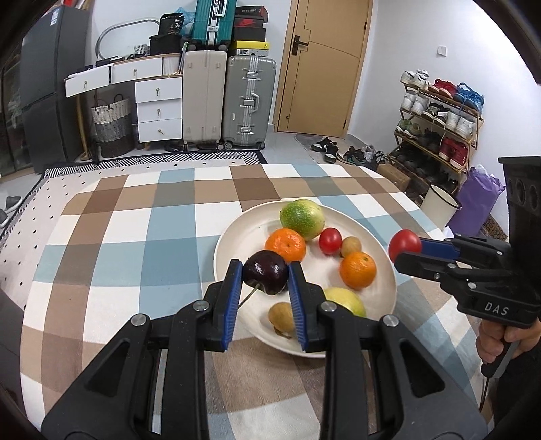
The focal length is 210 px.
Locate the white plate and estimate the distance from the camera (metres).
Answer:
(236, 233), 0.245 metres

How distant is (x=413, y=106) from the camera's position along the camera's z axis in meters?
1.17

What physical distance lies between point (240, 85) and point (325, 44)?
5.042 feet

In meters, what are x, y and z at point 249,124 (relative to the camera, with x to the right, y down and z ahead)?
(-0.156, -0.869, 1.913)

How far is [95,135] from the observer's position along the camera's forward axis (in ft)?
5.04

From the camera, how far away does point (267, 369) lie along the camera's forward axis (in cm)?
14.5

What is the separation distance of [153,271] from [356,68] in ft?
11.06

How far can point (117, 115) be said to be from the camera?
1415 mm

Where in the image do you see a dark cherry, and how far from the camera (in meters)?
(265, 272), 0.101 meters

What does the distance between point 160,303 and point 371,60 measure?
345.6cm

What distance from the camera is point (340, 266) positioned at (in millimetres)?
220

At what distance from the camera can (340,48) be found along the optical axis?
2074mm

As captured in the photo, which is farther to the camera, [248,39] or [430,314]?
[248,39]

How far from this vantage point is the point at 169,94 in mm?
1531

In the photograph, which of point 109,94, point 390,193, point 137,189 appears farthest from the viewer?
point 109,94

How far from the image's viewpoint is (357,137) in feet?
9.10

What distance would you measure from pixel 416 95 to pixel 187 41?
2.10 m

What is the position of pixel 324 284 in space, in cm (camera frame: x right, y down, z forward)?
(6.7, 8.1, 21.9)
